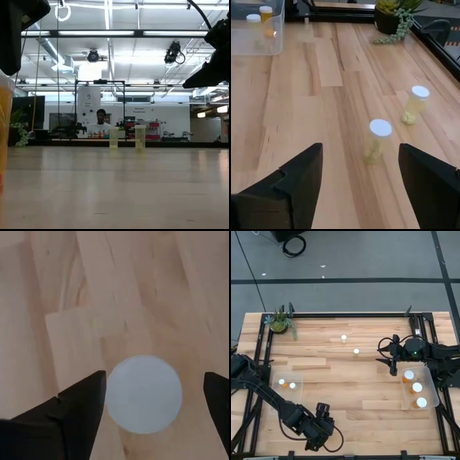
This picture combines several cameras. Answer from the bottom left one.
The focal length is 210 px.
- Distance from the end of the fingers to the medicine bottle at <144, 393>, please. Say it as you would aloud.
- Fifteen millimetres
